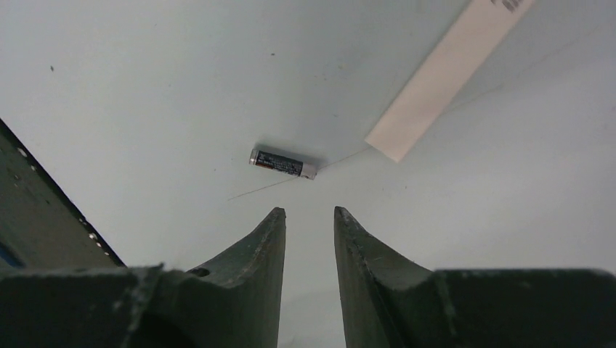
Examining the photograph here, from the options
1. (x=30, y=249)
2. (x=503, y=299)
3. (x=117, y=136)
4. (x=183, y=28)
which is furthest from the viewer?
(x=30, y=249)

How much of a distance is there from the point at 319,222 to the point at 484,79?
0.457 feet

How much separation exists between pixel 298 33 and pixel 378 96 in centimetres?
5.8

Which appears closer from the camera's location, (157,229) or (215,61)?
(215,61)

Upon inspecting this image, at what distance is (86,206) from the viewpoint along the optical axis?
0.20 metres

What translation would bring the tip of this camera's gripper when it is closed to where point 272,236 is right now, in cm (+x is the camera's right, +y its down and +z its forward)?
(-1.2, 0.3, -4.9)

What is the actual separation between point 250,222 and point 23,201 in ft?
0.47

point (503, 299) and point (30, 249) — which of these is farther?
point (30, 249)

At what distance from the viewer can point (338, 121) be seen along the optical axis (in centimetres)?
19.2

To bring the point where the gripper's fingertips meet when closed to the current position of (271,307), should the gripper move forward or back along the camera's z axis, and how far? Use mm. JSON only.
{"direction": "back", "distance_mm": 64}

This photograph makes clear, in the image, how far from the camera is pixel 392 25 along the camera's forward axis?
0.17 meters

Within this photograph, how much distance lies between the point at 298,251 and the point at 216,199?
0.232ft

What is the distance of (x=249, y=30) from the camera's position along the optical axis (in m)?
0.17

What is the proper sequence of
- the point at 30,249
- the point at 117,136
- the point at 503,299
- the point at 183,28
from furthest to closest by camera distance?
the point at 30,249 → the point at 117,136 → the point at 183,28 → the point at 503,299

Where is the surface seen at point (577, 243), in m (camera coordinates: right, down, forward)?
(0.214, 0.054, 0.247)

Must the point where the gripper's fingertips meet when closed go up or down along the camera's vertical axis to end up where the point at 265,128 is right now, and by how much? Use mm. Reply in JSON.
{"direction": "up", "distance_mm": 46}

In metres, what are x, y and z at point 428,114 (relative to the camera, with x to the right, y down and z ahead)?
(0.073, -0.037, 0.192)

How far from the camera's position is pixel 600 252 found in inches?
9.94

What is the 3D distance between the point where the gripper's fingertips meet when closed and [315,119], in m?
0.07

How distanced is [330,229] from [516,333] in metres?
0.20

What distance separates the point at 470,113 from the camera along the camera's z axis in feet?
0.64

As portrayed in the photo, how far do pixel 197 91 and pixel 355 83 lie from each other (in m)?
0.09

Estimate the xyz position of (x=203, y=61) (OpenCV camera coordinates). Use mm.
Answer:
(-60, -63, 173)

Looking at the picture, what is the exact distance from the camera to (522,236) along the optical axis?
24.0 centimetres

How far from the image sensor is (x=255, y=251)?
0.291 ft

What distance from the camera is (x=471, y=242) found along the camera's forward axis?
0.785 feet

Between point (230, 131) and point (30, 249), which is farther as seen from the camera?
point (30, 249)
